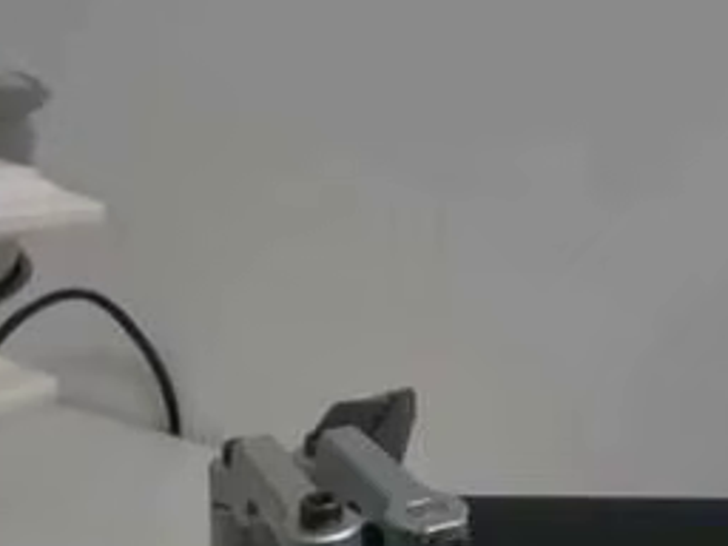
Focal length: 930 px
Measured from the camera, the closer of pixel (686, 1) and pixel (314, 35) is pixel (686, 1).
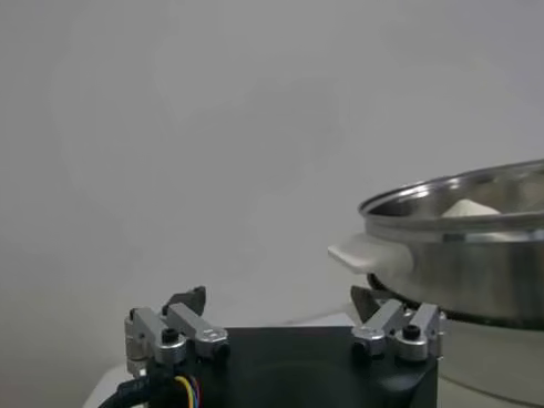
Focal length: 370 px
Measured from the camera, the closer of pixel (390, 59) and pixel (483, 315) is pixel (483, 315).
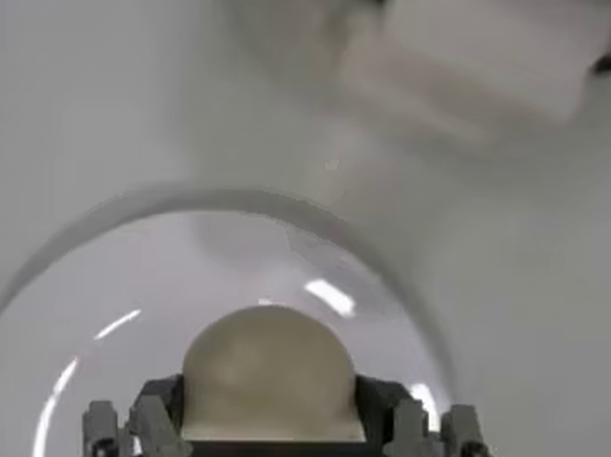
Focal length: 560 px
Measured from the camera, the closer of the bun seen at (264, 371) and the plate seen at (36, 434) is the bun.
